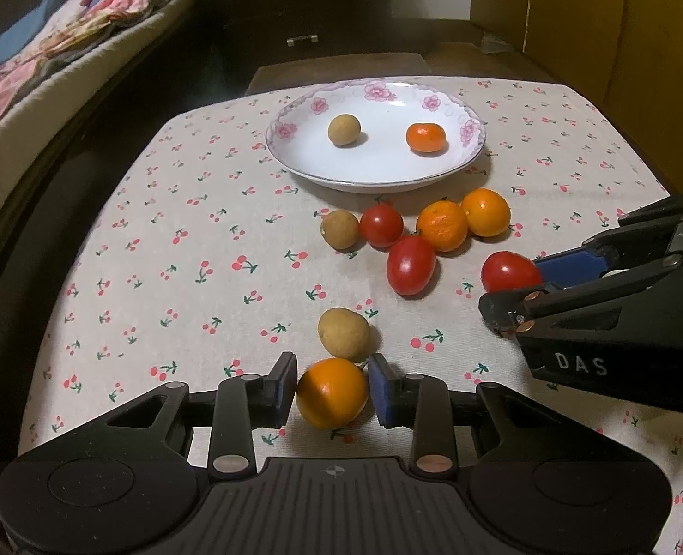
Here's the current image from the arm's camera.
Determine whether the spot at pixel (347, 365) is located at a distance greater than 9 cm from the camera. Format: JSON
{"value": true}
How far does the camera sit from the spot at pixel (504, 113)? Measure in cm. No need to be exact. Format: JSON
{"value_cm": 33}
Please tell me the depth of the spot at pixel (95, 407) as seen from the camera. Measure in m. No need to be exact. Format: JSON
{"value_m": 0.18}
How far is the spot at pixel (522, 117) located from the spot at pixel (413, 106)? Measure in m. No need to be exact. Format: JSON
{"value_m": 0.13}
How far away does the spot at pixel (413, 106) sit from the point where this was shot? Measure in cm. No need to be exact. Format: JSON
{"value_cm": 32}
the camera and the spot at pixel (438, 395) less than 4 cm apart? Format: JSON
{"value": false}
